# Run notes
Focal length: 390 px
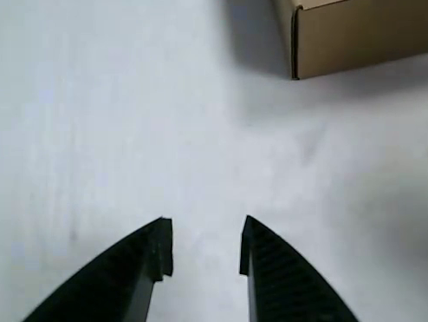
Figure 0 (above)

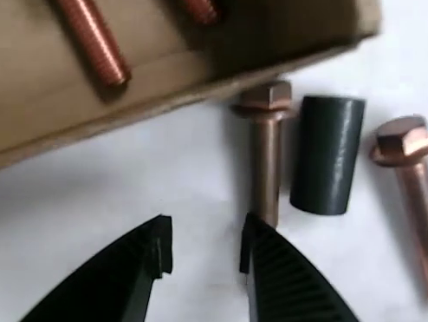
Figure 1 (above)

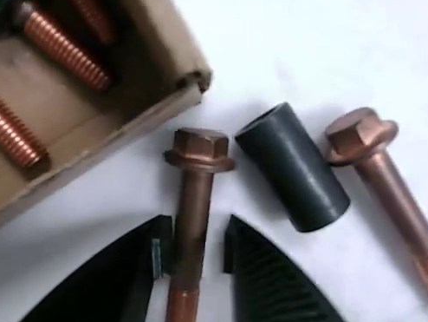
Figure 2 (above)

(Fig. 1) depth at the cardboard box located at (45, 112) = 12 centimeters
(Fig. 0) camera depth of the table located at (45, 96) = 24 centimeters
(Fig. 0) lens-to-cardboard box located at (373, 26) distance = 18 centimeters
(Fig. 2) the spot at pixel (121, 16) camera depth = 11 centimeters
